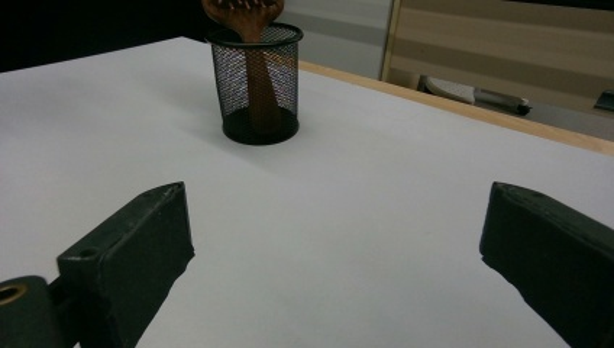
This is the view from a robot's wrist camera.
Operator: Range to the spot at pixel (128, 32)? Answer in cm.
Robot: 100.9 cm
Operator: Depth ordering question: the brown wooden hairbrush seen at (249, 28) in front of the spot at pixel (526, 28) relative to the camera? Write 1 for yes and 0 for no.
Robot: 1
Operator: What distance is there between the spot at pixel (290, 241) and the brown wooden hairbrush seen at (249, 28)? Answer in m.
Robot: 0.212 m
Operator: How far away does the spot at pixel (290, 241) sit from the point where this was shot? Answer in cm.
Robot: 21.7 cm
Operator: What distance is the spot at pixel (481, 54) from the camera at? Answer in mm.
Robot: 1243 mm
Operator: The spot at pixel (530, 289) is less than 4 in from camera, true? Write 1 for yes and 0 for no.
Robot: 1
